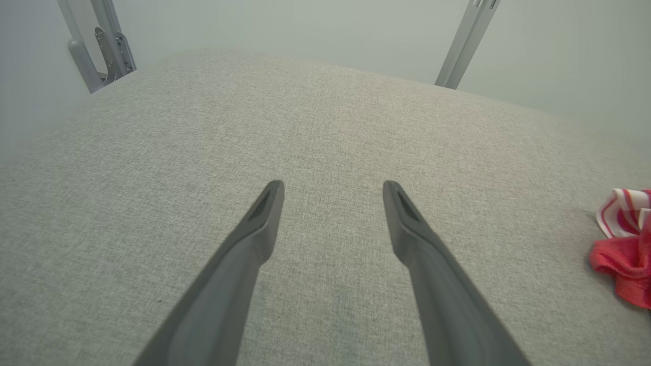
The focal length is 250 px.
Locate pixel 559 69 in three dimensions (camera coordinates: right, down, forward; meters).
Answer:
(0.621, -0.279, 0.627)

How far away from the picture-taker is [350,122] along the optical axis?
26.9cm

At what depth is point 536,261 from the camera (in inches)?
6.93

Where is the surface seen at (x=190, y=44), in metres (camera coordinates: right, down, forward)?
(-0.408, -0.393, 0.732)

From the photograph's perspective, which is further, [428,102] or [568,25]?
[568,25]

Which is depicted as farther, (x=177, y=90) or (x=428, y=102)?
(x=428, y=102)

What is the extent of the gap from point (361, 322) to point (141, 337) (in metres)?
0.119

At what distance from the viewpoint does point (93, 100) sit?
26.2cm

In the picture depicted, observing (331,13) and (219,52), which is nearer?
(219,52)

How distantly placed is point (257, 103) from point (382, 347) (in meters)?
0.251

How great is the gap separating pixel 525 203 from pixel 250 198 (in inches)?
9.24

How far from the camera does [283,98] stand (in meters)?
0.292

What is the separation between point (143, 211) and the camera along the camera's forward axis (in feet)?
0.555

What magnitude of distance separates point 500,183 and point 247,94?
0.927 ft

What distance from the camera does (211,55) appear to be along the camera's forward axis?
1.263ft

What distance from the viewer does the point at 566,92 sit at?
25.94 inches

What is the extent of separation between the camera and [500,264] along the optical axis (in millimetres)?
172
